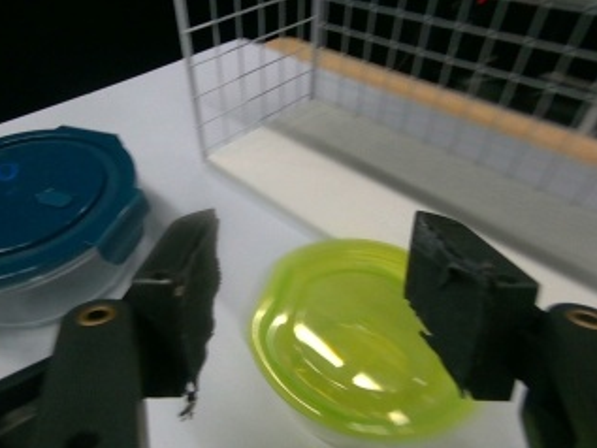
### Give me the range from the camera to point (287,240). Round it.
31 cm

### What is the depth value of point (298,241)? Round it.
31 cm

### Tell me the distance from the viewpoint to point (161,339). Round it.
7 cm

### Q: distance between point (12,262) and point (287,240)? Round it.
18 cm

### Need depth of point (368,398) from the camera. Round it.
17 cm

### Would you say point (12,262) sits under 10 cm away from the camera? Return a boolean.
false

